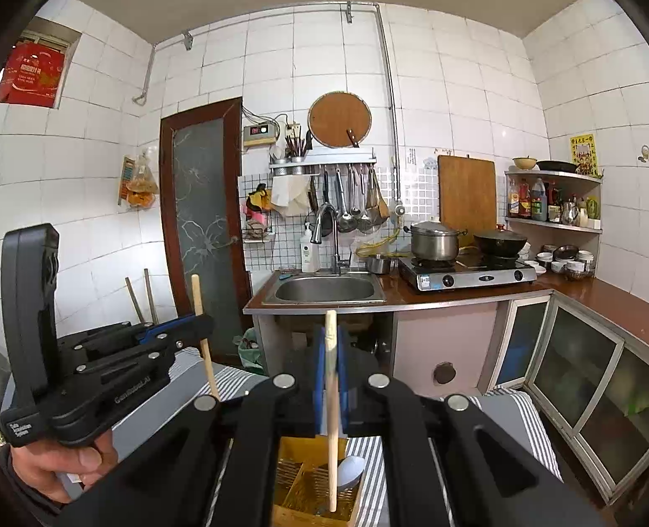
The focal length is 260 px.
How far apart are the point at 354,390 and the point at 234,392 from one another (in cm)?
53.0

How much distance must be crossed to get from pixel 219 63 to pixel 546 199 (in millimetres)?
2314

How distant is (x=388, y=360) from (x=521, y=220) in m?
1.201

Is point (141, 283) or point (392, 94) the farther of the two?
point (141, 283)

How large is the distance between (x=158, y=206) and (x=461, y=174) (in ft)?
6.555

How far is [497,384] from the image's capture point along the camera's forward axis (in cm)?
105.2

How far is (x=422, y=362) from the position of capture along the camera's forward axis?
1.078m

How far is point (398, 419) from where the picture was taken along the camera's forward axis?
0.062 metres

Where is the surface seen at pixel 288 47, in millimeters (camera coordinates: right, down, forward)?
(-237, -1383, 1209)

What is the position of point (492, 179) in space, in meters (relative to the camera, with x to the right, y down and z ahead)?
(1.065, -0.540, 1.322)

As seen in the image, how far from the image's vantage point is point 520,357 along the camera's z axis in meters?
1.011

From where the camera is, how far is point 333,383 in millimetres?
101

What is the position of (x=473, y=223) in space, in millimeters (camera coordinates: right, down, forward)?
(916, -248, 1384)

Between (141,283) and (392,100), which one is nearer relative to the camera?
(392,100)

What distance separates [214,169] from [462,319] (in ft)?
5.304

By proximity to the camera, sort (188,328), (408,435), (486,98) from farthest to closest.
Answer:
(486,98) → (188,328) → (408,435)

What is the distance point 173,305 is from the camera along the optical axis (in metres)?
1.669

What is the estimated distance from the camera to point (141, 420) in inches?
14.18

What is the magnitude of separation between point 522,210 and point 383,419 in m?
1.791

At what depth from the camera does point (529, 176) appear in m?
1.193

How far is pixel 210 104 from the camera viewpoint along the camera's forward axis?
132.2cm

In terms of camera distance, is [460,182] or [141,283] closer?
[460,182]

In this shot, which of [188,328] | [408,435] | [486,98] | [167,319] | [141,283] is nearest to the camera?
[408,435]
